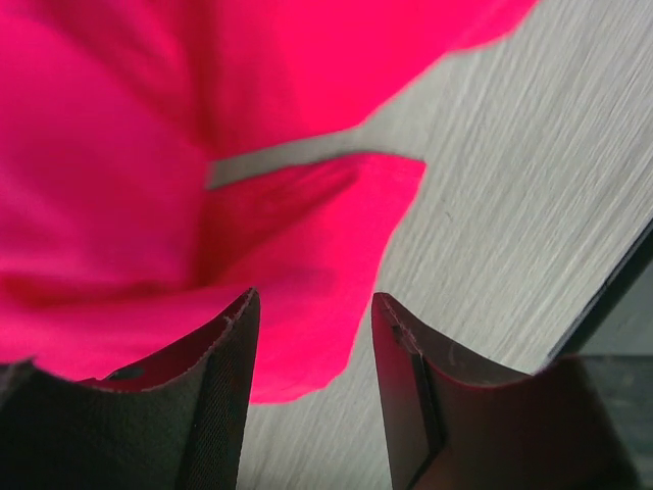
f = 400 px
[request] Pick the farther one: the spot at pixel (127, 87) or the spot at pixel (258, 277).
[reply] spot at pixel (258, 277)
[request] Pick the farther one: the spot at pixel (352, 80) or the spot at pixel (344, 155).
[reply] spot at pixel (344, 155)
[request] Pick the farther one: the spot at pixel (591, 47) or the spot at pixel (572, 320).
[reply] spot at pixel (572, 320)
[request] What's the depth of the spot at pixel (314, 97) in this frame? Report lengths in inches. Round it.
[reply] 6
[request] For the log: distance between the spot at pixel (352, 80) and the spot at pixel (591, 47)? Report lengths in inches. Round it.
[reply] 4
